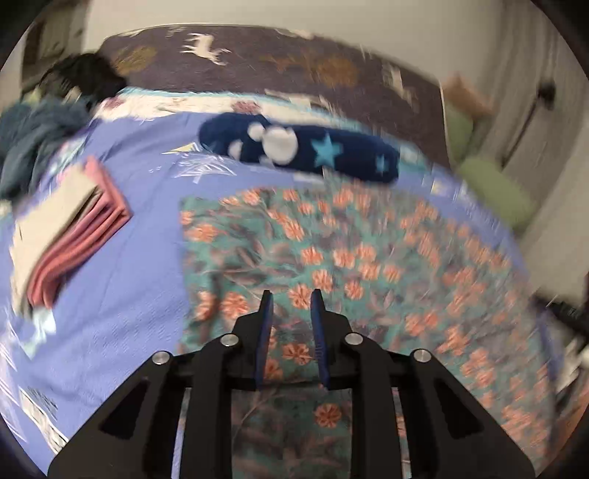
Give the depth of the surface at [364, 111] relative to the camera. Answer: about 84.5 cm
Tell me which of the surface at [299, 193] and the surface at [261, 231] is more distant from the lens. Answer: the surface at [299, 193]
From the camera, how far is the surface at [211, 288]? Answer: about 13.1 cm
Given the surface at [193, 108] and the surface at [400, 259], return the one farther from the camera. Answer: the surface at [193, 108]
